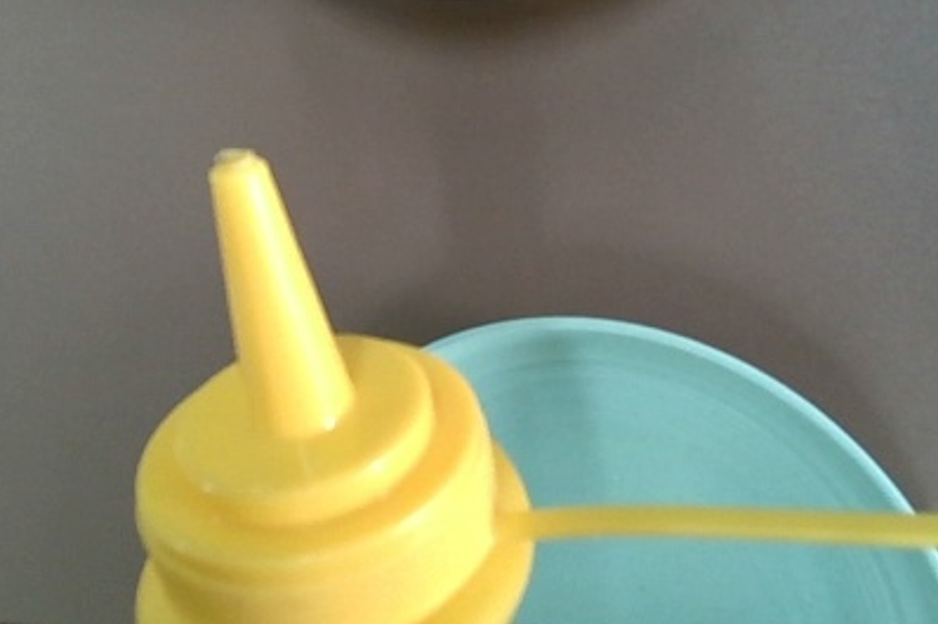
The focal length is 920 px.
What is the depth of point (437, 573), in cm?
9.8
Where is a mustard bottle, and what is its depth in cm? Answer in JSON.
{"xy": [333, 580], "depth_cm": 9.3}
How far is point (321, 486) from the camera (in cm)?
9.3
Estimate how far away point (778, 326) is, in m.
0.25
